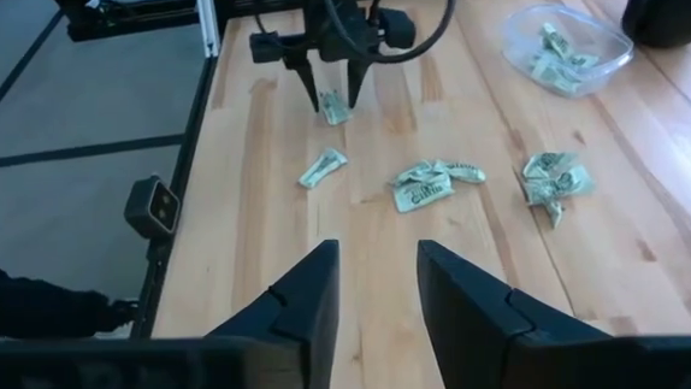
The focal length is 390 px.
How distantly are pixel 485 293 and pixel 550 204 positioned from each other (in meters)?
0.340

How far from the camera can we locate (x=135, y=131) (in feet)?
6.051

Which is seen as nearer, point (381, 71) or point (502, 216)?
point (502, 216)

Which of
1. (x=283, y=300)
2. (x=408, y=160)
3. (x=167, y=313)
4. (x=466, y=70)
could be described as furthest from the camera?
(x=466, y=70)

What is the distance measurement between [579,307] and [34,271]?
1733 millimetres

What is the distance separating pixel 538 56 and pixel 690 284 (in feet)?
1.004

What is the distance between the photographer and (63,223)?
5.075 feet

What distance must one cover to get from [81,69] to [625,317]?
274.2 centimetres

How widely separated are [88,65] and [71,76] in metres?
0.113

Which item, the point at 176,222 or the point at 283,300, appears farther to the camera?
the point at 176,222

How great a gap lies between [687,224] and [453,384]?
0.396 m

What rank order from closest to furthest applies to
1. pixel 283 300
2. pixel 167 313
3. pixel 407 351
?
pixel 283 300 → pixel 407 351 → pixel 167 313

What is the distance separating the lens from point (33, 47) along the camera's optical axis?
2.475 meters

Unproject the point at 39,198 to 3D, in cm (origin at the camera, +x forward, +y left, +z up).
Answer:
(164.8, 129.3, -1.5)

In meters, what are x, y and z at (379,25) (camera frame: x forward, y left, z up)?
(0.450, -0.040, 0.194)

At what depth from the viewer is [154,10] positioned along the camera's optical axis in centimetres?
69.6

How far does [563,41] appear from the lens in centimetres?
50.4

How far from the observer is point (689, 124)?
1.385ft

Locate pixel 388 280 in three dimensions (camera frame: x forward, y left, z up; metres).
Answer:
(0.355, -0.039, -0.077)

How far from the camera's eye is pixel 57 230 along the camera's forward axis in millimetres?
1529

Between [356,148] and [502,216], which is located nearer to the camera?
[502,216]

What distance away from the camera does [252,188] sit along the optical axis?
43.9cm

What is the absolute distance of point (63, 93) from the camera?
2.116m
